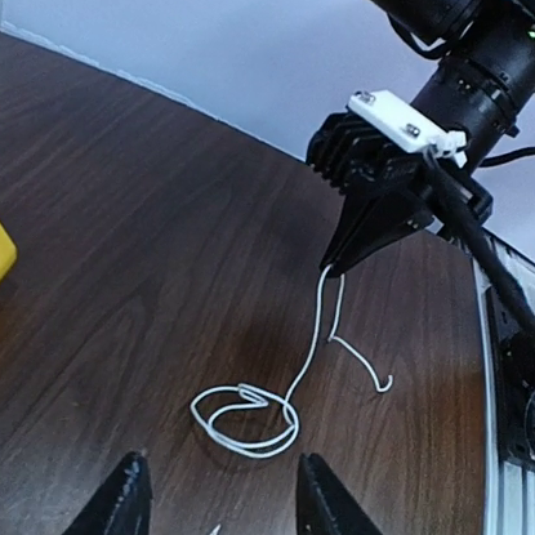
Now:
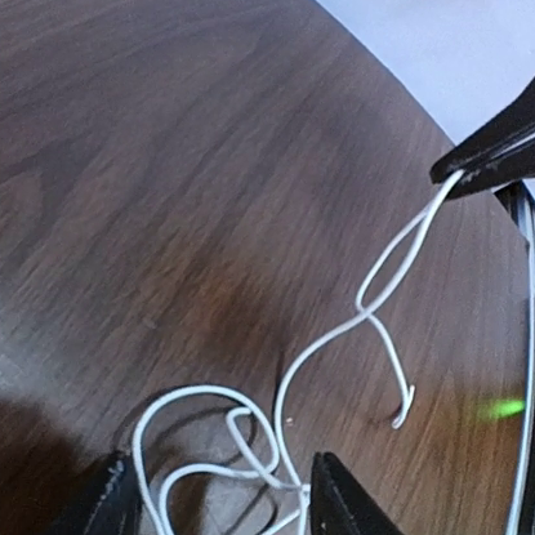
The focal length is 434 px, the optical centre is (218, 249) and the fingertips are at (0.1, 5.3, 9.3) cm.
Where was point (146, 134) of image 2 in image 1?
[184, 267]
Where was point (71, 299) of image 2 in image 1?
[170, 349]
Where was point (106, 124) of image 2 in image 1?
[163, 267]
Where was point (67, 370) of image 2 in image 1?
[176, 378]
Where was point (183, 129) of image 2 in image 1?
[202, 259]
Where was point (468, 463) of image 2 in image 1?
[430, 407]
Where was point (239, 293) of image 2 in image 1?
[249, 332]
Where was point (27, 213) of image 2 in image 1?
[140, 316]
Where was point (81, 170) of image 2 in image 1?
[159, 292]
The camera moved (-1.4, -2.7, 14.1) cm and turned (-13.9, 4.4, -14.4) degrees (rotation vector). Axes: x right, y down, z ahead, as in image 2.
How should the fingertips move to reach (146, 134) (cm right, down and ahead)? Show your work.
Match in image 1: (184, 267)
Lens distortion: too large to triangulate
Estimated depth ≈ 14.7 cm
Right of the camera = (x - centre x) × depth / focal length = (146 - 218) × 14.7 / 434 = -2.4 cm
Down from the camera = (y - centre y) × depth / focal length = (134 - 249) × 14.7 / 434 = -3.9 cm
From the fingertips = (right, down, depth) - fingertips = (-2.4, -3.9, 14.7) - (0.1, 5.3, 9.3) = (-2.5, -9.2, 5.4) cm
Between the fingers? no
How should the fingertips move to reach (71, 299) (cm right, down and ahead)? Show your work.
Match in image 1: (170, 349)
Lens distortion: small
Without the rotation = (170, 349) rotated by (13.9, -4.4, 14.4) degrees = (127, 225)
Disparity in y = 225 - 299 = -74 px
Pixels from centre = 225 - 249 = -24 px
Depth = (focal length × move down - pixels from centre × move ahead) / disparity = (434 × (-2.7) - (-24) × 14.1) / (-74) = (-1171.8 - (-338.4)) / (-74) = -833.4 / (-74) = 11.3 cm
Right of the camera ≈ -4.0 cm
Down from the camera ≈ 1.4 cm
From the fingertips = (right, down, depth) - fingertips = (-4.0, 1.4, 11.3) - (0.1, 5.3, 9.3) = (-4.1, -3.9, 2.0) cm
Between the fingers? no
